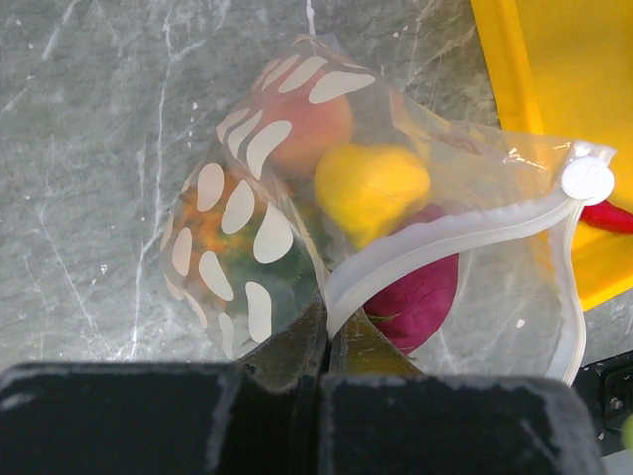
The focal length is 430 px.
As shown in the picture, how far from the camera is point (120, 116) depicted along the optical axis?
33.0 centimetres

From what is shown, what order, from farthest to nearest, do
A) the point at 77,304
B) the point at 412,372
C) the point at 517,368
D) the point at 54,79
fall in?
the point at 517,368 → the point at 77,304 → the point at 54,79 → the point at 412,372

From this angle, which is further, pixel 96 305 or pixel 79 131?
pixel 96 305

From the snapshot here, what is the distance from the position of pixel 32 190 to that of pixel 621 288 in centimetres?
49.4

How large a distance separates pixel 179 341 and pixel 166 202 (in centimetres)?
11.7

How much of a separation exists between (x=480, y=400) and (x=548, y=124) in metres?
0.43

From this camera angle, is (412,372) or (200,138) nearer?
(412,372)

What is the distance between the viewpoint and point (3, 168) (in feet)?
1.06

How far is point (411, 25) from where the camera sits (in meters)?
0.35

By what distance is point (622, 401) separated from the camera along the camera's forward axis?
1.507 feet

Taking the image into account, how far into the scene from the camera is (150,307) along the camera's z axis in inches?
14.10

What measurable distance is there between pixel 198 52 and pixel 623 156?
41.6 cm

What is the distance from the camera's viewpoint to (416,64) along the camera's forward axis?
0.36 metres

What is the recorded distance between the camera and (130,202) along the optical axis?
1.120 feet

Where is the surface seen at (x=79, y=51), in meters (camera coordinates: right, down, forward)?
(-0.167, -0.132, 0.318)

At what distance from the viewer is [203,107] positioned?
0.34 meters

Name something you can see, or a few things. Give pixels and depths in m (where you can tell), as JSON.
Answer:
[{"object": "round white slider", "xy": [587, 180], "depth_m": 0.127}, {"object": "soft clear white-dotted zip-top bag", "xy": [254, 198]}, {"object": "whitish zipper strip", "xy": [433, 247], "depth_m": 0.114}]

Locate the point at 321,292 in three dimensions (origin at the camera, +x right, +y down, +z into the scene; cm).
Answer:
(0.2, 1.6, 12.4)
